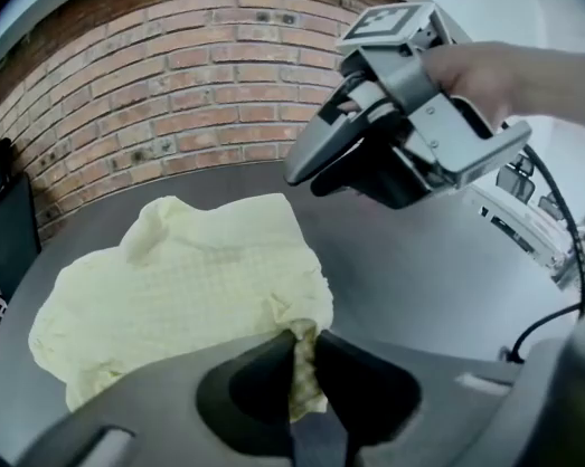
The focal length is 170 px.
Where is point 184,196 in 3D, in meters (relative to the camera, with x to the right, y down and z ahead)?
(-0.236, -0.084, 0.340)

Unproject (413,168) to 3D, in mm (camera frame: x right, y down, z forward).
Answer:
(91, -53, 110)

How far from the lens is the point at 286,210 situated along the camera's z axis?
19.6 cm

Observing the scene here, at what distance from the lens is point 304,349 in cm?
9.3

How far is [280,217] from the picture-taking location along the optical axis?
190 mm

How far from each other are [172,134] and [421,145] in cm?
57.5

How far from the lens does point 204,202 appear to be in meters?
0.31

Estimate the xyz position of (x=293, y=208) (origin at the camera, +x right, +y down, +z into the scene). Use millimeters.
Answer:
(2, -43, 288)

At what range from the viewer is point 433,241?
8.78 inches

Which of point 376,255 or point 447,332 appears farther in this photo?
point 376,255

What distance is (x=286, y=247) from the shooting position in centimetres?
16.5

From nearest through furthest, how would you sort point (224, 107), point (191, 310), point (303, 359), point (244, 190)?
point (303, 359) → point (191, 310) → point (244, 190) → point (224, 107)

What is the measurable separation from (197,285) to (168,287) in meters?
0.03

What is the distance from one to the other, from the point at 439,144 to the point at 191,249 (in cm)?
21.9

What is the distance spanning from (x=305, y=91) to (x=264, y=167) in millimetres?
272

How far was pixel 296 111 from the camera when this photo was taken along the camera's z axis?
473 millimetres

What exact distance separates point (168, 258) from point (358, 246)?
226mm

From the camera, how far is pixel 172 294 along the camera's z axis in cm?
14.0

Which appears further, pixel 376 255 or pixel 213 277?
pixel 376 255

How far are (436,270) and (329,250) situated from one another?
14.9 centimetres

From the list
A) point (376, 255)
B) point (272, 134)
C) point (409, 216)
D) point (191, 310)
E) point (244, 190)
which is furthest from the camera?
point (272, 134)

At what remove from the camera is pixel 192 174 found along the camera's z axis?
456 millimetres

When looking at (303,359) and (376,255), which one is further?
(376,255)
